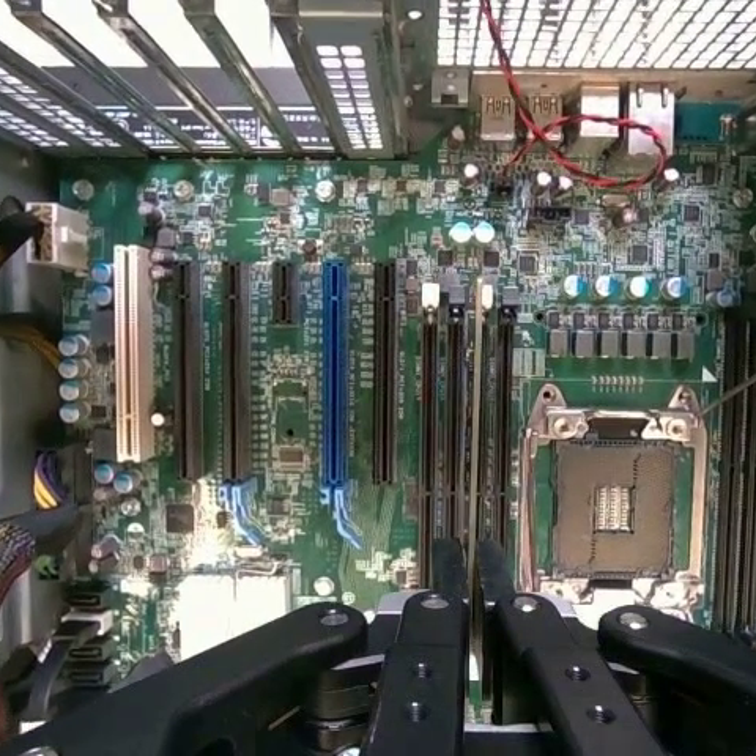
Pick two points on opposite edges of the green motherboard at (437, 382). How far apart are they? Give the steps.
True size ≈ 26.8 cm
Edge pixels: (87, 409), (723, 361)
Size in pixels = sqrt((723 - 87)^2 + (409 - 361)^2) = 638 px
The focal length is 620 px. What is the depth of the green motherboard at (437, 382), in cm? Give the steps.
Distance = focal length * true size / size in pixels = 620 * 26.8 / 638 = 26.0 cm
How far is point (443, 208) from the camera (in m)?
0.255
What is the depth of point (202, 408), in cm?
25.9
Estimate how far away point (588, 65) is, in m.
0.213
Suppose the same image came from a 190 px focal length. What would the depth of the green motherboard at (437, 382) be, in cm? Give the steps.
Distance = focal length * true size / size in pixels = 190 * 26.8 / 638 = 8.0 cm
